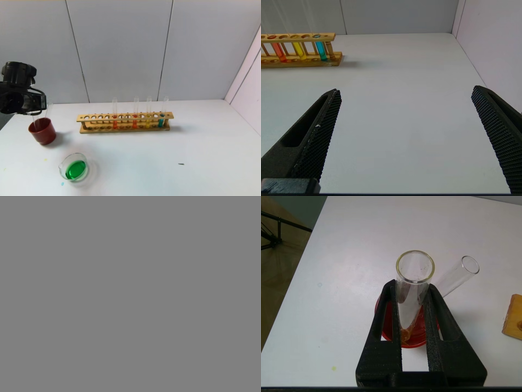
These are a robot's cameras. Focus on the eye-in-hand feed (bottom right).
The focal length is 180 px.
Give an estimate of the distance between the surface at <508, 332> and the surface at <491, 208>. In inches, please. Number only. 8.5
Is the surface at <413, 210> in front of the surface at <508, 332>, as seen from the camera? Yes or no? No
Is the surface at <491, 208> nearer than 20 inches to the camera or not? Yes or no? Yes
Estimate the camera's range to the surface at <498, 283>. In inches, please. Number only. 11.2
If you measured from the camera, would the surface at <360, 247> or the surface at <378, 379> be closer? surface at <378, 379>
Quick one: depth of the surface at <392, 261> in inches? Number only. 12.8
What is the distance between the surface at <378, 379> and the surface at <498, 283>, measured point to point in inches? Number only. 11.3
The surface at <360, 247> is how far from the surface at <392, 261> in inches? Number only. 2.9
